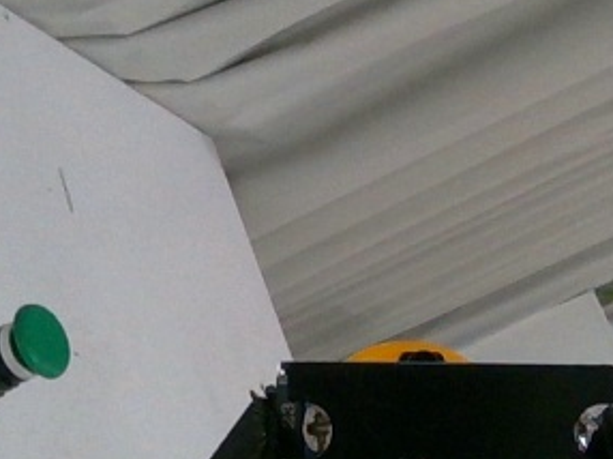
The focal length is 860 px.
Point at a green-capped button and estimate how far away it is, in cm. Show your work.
Pixel: (39, 339)
Edge pixels: (40, 305), (40, 374)
Apparent size = 374 − 305 = 69 px
Real size ≈ 3.4 cm
Depth = focal length × real size ÷ apparent size = 860 × 3.4 ÷ 69 = 42.4 cm
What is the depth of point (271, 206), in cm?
115.3
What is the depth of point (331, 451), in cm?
8.6
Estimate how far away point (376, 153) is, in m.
1.111
